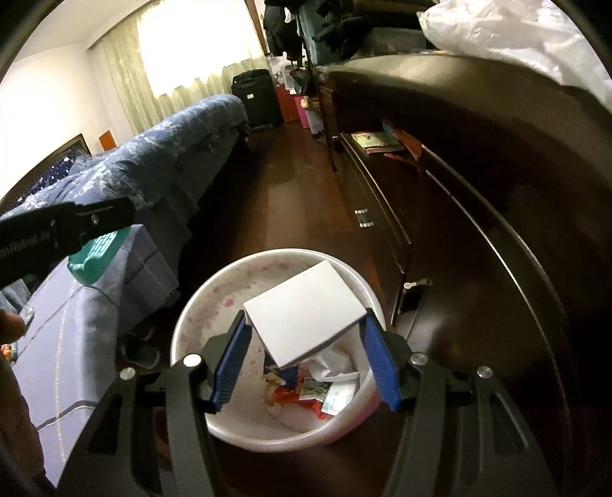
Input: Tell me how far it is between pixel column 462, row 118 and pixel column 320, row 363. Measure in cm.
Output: Approx. 37.7 cm.
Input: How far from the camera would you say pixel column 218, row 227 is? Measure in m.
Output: Approx. 1.144 m.
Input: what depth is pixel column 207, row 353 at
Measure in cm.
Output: Approx. 7.8 cm.
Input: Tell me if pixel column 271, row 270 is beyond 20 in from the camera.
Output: Nope.
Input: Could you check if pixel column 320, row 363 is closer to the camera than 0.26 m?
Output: Nope.
